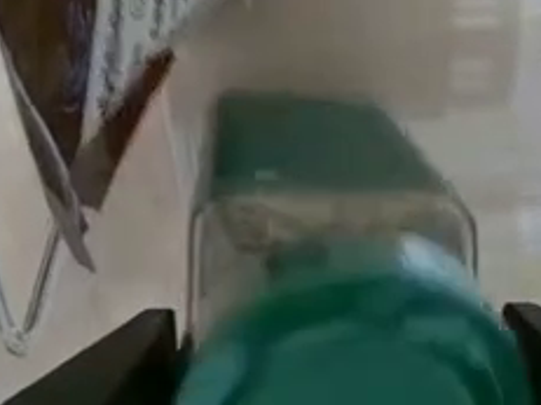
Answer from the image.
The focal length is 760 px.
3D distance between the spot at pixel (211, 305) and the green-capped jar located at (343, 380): 1.8 cm
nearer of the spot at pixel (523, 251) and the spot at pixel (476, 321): The spot at pixel (476, 321)
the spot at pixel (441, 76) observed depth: 17.9 cm
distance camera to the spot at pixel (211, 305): 8.8 cm
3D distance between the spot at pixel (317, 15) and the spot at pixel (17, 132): 7.9 cm
